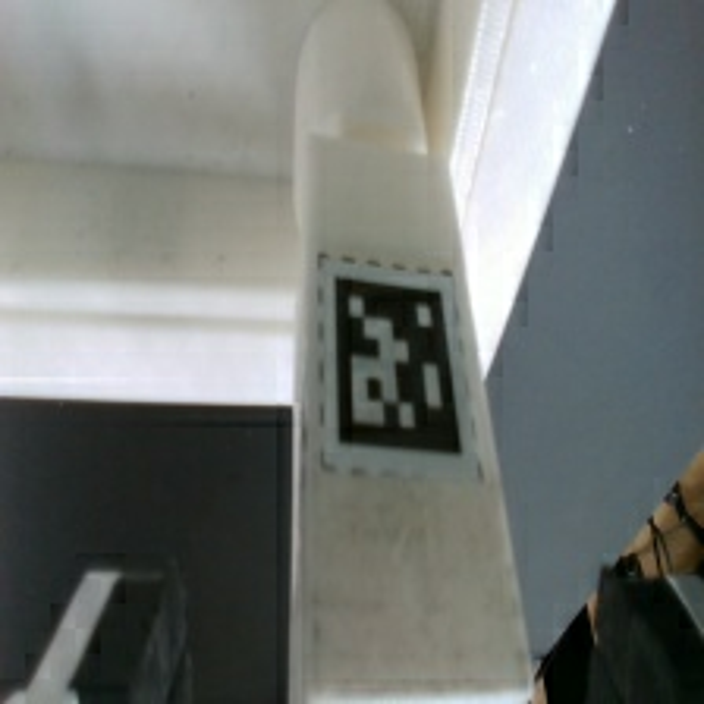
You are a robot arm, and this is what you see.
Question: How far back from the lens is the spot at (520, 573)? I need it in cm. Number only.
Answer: 30.3

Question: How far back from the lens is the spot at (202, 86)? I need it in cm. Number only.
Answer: 13.3

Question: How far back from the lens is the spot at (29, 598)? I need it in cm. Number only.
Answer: 26.9

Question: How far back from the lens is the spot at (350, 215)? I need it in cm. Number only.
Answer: 9.8

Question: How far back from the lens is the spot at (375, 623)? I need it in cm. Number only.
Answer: 6.8

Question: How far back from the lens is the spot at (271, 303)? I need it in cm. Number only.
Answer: 13.5

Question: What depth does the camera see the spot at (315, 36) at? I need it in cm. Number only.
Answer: 12.5

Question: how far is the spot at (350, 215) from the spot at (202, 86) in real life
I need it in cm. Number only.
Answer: 5.9

